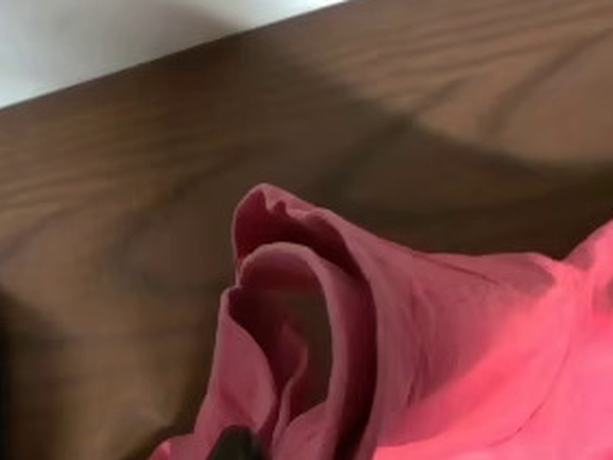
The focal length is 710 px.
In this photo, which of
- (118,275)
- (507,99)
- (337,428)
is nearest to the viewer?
(337,428)

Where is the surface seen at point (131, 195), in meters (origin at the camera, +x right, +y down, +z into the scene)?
(-0.090, -0.018, 0.362)

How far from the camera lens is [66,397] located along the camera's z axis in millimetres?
336

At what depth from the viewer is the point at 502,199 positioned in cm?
36.7

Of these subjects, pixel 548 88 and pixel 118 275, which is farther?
pixel 548 88

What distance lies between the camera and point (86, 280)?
13.79 inches

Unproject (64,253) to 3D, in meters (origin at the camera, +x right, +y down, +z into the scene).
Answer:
(-0.122, 0.012, 0.353)

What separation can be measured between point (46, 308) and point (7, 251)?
0.04 metres

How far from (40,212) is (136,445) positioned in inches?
4.99

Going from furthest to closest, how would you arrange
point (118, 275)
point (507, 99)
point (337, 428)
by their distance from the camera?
point (507, 99) > point (118, 275) > point (337, 428)

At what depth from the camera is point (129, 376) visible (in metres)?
0.34

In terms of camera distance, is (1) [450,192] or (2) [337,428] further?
(1) [450,192]

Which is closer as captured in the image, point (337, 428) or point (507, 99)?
point (337, 428)

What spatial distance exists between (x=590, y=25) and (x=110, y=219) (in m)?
0.28

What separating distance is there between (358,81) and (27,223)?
189 millimetres

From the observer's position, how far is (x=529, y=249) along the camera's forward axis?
1.181 feet

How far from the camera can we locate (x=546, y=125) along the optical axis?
1.241ft

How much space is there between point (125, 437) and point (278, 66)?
206mm

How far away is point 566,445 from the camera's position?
1.039ft

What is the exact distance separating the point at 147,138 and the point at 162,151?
0.01 metres

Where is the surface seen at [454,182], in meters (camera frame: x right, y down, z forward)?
(0.076, -0.025, 0.368)

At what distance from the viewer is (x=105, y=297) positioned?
1.143ft

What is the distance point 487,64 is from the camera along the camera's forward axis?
0.39 meters
